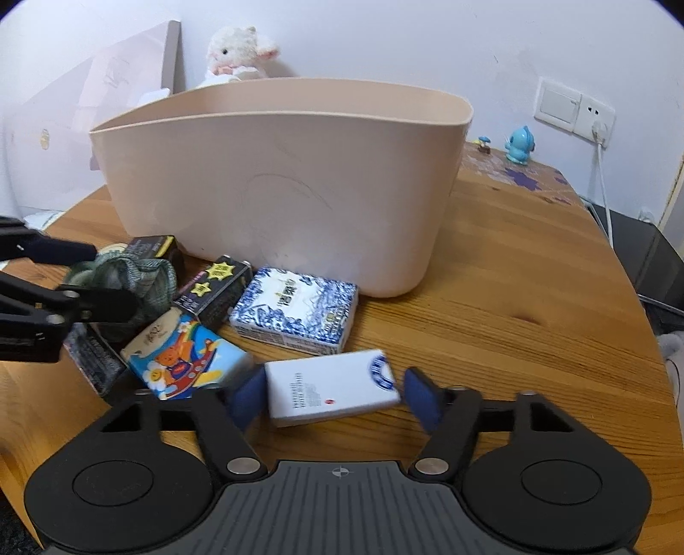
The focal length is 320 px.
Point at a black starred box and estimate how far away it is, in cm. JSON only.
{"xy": [214, 286], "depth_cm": 18.4}
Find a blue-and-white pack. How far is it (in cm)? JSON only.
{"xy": [295, 312], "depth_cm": 17.1}
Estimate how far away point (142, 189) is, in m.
0.185
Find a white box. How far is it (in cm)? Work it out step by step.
Position in the image: (329, 393)
Edges: (327, 355), (336, 418)
Size in pixels = √((336 − 327)² + (418 − 355)²) = 64 px
Physical size ≈ 2.9 cm
Distance from the camera = focal length × physical size ÷ size in pixels = 320 × 2.9 ÷ 64 = 14.5 cm
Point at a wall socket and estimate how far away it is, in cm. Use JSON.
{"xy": [573, 107], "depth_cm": 39.4}
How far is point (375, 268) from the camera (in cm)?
18.0
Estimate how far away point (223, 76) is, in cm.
41.5
